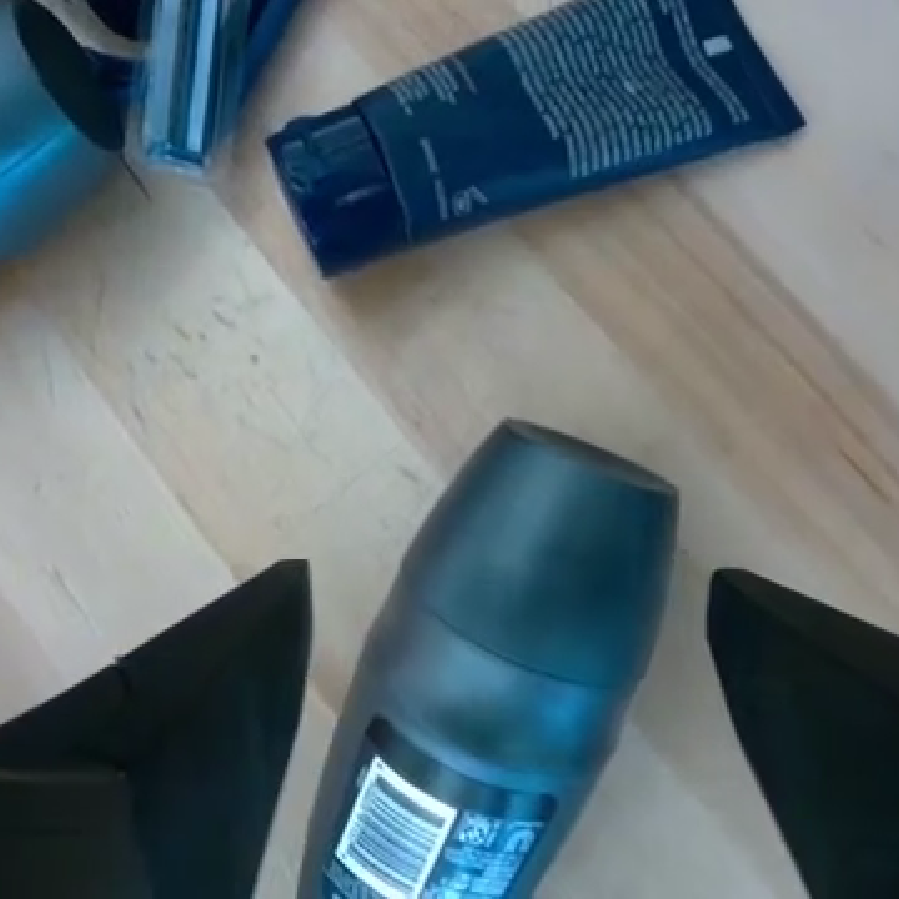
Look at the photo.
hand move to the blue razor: 59 mm left, 72 mm up and 80 mm forward
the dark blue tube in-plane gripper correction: 7 mm right and 62 mm up
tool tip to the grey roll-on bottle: 14 mm
